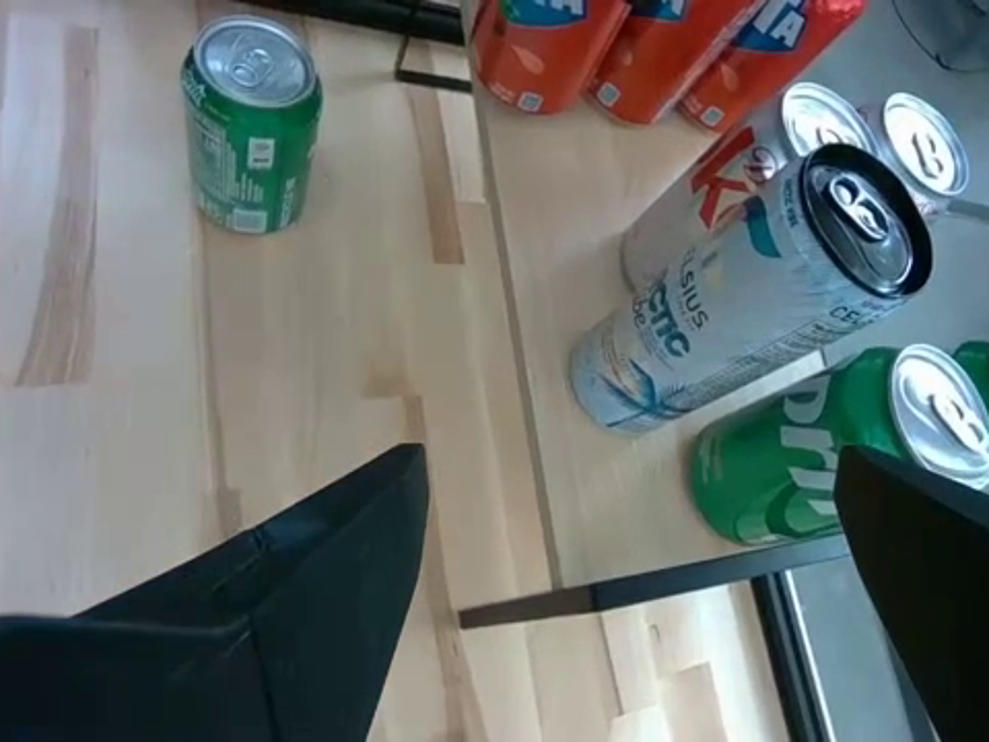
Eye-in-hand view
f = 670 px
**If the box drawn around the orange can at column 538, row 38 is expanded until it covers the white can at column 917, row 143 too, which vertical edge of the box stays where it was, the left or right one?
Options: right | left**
left

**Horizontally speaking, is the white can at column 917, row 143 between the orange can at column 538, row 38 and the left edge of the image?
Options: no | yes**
no

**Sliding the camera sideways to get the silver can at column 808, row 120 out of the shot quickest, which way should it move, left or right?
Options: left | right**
left

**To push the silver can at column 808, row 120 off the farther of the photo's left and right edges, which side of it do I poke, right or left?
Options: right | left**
right

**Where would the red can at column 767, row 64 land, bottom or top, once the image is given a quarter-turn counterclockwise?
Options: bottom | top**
top

